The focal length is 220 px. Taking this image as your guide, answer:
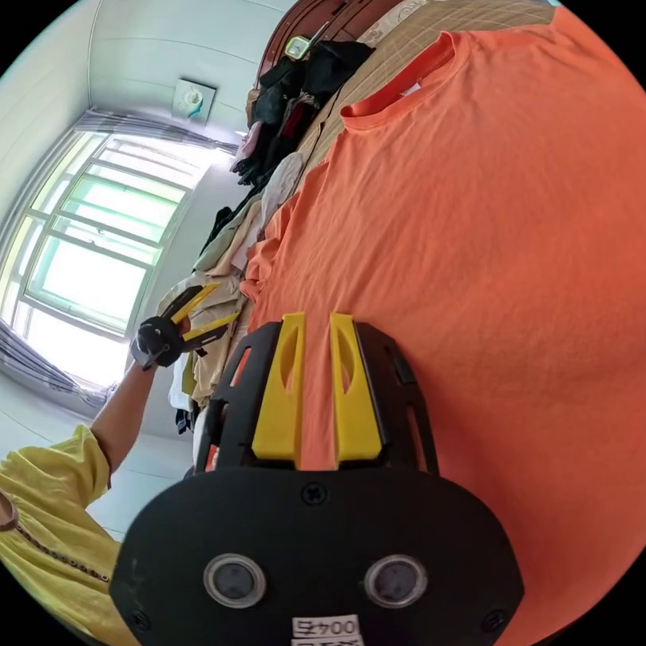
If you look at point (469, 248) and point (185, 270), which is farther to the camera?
point (185, 270)

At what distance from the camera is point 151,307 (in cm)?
184.6

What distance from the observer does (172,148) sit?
6.299 feet

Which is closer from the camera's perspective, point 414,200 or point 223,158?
point 414,200

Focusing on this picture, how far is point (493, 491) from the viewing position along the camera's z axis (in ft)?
0.201

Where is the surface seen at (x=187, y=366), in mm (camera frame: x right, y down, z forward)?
(-494, 158, 717)

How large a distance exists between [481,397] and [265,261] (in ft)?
1.367

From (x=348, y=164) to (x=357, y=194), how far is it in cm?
10.4

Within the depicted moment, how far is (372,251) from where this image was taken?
0.190 m

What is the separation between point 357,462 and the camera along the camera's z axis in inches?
2.35

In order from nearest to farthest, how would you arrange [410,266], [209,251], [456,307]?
[456,307] → [410,266] → [209,251]

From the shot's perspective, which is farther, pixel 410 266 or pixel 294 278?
pixel 294 278

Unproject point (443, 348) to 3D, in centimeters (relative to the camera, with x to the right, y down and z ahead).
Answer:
(6.4, 1.3, 10.9)

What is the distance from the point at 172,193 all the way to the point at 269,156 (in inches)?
69.66

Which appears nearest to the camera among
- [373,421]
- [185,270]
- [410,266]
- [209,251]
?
[373,421]

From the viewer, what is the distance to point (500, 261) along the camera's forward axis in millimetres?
92

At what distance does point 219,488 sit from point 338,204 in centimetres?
31.4

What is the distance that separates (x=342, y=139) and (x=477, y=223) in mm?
380

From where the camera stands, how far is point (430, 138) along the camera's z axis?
6.29 inches

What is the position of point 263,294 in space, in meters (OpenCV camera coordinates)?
(-0.113, -0.055, 0.411)

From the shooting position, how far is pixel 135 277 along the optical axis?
1.794 meters

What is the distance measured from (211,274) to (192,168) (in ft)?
8.581

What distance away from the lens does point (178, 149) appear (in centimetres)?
196.0
